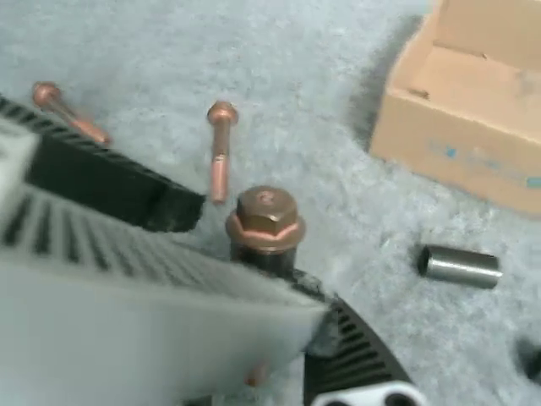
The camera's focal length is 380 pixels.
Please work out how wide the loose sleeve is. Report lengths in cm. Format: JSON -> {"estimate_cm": 1.7}
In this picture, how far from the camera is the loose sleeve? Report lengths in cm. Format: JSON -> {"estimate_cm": 18.9}
